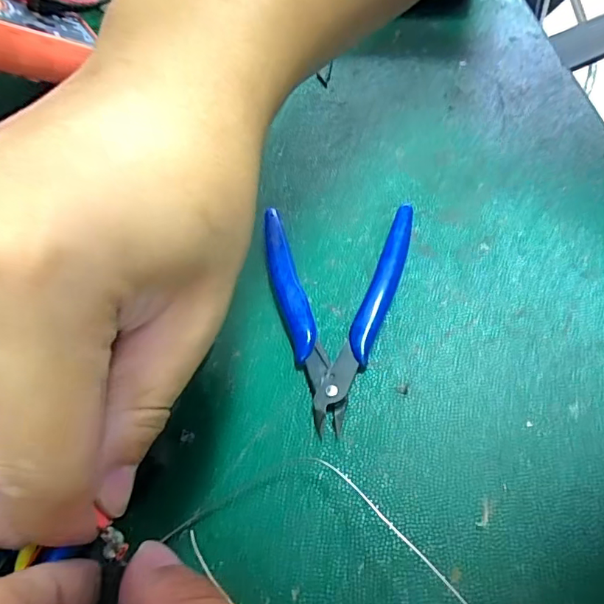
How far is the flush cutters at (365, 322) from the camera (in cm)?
23.8
